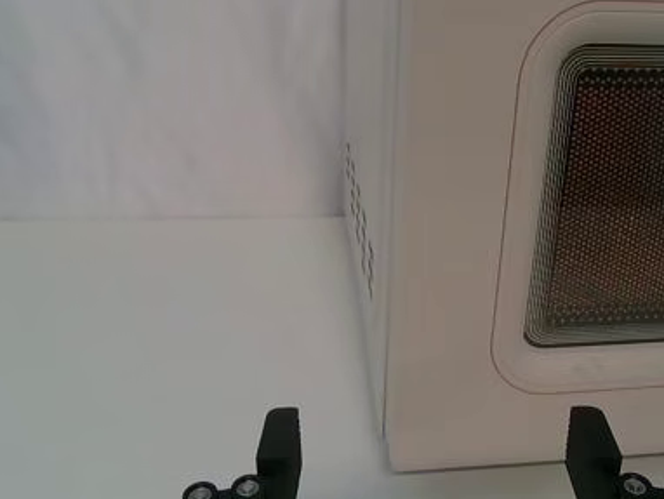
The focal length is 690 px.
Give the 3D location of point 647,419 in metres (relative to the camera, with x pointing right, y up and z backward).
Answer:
(0.140, -0.076, -0.299)

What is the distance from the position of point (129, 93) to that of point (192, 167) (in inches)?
2.95

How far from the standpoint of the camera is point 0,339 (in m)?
0.43

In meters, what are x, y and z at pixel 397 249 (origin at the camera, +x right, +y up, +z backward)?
(0.024, 0.000, -0.256)

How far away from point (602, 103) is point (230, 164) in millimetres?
376

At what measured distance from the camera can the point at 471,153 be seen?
0.24m

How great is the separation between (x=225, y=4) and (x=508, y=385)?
0.36 m

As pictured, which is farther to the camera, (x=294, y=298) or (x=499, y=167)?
(x=294, y=298)

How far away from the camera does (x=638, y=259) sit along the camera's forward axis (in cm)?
26.8

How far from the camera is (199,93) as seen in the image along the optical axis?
0.54 metres

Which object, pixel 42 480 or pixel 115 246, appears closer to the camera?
pixel 42 480

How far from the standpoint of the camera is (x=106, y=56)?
1.710 ft

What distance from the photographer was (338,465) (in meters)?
0.33

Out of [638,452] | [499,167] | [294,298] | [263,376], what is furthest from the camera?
[294,298]

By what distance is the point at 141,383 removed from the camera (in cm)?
38.6

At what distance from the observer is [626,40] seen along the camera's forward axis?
21.9cm

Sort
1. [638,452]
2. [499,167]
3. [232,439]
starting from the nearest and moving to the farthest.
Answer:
1. [499,167]
2. [638,452]
3. [232,439]

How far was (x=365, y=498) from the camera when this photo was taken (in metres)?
0.31

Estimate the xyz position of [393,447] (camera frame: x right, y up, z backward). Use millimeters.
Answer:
(27, -85, -302)

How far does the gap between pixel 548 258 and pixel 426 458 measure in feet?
0.34

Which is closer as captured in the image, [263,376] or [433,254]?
[433,254]

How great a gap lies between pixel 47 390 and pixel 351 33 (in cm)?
28.5

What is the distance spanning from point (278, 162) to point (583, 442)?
1.416 feet
